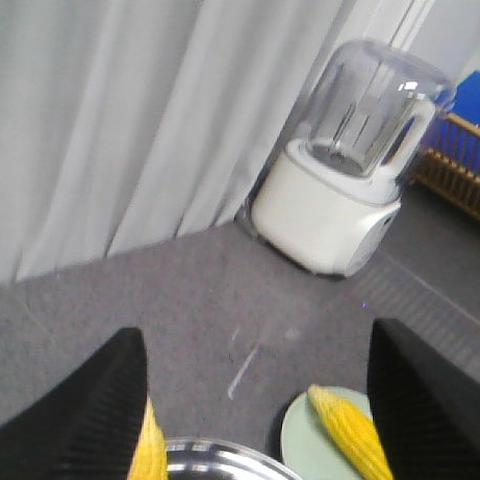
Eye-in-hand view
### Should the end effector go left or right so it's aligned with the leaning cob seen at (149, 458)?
left

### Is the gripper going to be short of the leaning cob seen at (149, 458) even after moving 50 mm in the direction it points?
Yep

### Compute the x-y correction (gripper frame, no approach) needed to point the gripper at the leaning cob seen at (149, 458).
Left by 60 mm / down by 156 mm

